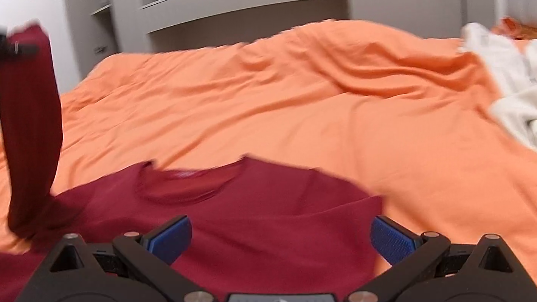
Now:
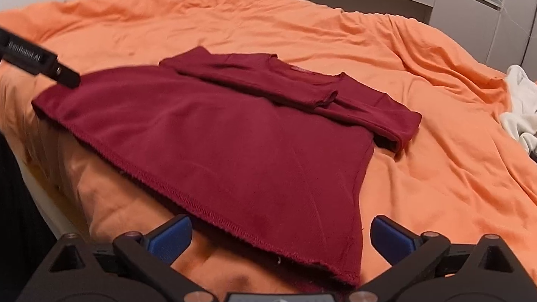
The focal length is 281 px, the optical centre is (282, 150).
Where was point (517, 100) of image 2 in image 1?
[498, 72]
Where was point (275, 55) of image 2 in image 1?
[150, 162]
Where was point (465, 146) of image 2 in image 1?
[475, 222]
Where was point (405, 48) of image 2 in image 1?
[331, 60]
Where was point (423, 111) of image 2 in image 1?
[384, 176]
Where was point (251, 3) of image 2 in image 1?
[146, 75]
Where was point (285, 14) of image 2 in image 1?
[180, 76]
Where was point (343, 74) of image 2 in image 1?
[245, 157]
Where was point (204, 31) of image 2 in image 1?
[89, 141]
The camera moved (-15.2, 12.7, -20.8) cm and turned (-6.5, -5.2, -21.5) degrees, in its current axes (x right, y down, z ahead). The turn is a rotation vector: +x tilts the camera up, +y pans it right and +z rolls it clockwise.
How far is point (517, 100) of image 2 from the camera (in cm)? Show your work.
In image 1: (498, 72)
Lens distortion: too large to triangulate
Depth by eye ≈ 61.7 cm
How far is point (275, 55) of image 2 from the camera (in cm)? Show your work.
In image 1: (150, 162)
Lens distortion: too large to triangulate
Depth by eye ≈ 67.5 cm
